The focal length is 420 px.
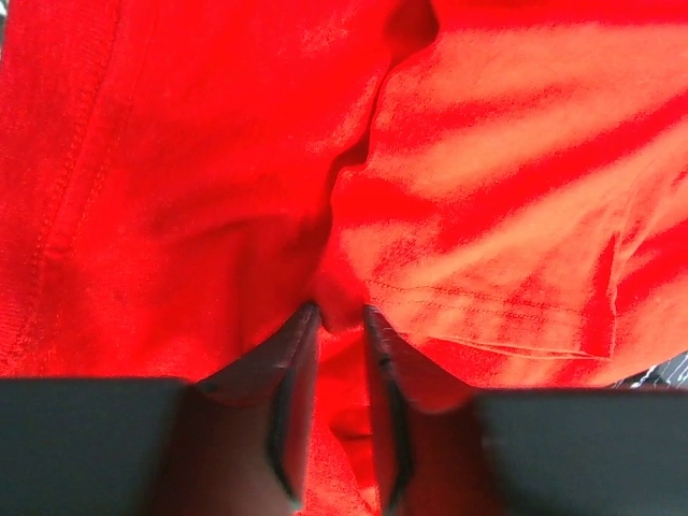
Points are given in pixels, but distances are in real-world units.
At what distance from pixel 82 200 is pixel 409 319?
0.371ft

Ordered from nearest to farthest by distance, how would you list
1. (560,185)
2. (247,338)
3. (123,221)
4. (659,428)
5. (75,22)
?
(659,428)
(75,22)
(123,221)
(247,338)
(560,185)

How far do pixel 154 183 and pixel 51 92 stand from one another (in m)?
0.03

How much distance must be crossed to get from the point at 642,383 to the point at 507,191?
0.886 feet

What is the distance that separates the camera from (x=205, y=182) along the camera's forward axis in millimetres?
116

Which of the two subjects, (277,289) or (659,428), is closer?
(659,428)

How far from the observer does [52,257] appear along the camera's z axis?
109 mm

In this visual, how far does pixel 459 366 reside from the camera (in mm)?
180

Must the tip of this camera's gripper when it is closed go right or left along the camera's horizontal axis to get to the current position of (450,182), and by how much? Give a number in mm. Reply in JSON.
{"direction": "right", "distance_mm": 38}

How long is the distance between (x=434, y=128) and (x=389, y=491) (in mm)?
101

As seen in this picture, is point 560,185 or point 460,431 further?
point 560,185

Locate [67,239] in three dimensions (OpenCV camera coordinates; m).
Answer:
(-0.073, -0.006, 0.109)

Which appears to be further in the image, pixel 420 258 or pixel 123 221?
pixel 420 258

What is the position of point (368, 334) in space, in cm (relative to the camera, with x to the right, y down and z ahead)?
(0.6, 2.1, 12.0)

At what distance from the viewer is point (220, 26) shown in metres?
0.10

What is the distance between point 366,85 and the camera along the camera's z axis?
4.60 inches

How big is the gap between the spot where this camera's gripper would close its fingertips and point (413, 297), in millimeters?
29

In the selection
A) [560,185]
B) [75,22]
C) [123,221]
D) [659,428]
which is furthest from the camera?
[560,185]

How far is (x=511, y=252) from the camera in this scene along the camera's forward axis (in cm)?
17.0

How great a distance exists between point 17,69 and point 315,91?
2.69 inches

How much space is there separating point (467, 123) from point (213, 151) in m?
0.08

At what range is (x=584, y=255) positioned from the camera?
0.19 meters

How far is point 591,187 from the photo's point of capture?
16.9 centimetres

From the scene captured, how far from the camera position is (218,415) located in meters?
0.04

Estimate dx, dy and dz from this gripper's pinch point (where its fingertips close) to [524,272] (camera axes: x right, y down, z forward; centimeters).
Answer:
(7.8, -1.5, 2.9)

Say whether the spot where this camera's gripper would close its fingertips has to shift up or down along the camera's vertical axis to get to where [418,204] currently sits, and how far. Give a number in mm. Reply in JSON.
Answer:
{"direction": "up", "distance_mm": 38}

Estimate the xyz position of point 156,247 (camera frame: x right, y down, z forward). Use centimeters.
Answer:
(-5.4, -0.4, 12.0)
